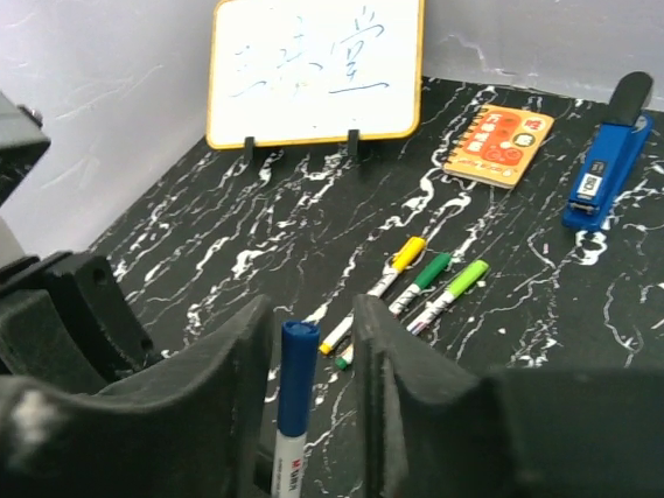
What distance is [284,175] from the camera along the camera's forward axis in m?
0.590

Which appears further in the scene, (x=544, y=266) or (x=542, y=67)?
(x=542, y=67)

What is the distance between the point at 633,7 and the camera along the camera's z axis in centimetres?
42.1

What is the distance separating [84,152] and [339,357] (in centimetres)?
47.2

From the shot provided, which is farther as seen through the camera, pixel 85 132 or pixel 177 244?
pixel 85 132

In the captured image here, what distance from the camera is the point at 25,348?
0.428 feet

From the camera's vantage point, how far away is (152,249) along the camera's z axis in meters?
0.592

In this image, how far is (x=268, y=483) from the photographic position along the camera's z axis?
180 mm

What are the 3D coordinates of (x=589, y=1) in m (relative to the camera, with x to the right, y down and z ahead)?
(0.252, -0.241, 0.441)

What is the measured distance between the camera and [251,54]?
24.18 inches

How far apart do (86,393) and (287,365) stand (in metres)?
0.083

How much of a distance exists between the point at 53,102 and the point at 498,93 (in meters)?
0.556

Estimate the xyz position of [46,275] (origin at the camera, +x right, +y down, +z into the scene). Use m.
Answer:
(-0.098, 0.009, 0.157)

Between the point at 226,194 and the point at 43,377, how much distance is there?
0.491 m

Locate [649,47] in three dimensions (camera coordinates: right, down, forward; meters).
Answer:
(0.305, -0.194, 0.433)

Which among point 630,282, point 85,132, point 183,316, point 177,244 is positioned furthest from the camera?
point 85,132

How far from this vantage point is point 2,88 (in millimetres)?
542

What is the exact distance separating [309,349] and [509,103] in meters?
0.484

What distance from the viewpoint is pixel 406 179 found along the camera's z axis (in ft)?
1.677

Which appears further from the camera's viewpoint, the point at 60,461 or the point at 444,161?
the point at 444,161

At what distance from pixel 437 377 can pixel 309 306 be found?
37.5cm

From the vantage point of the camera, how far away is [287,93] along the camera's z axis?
0.586 meters

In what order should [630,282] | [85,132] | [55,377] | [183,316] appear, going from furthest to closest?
[85,132] > [183,316] > [630,282] > [55,377]
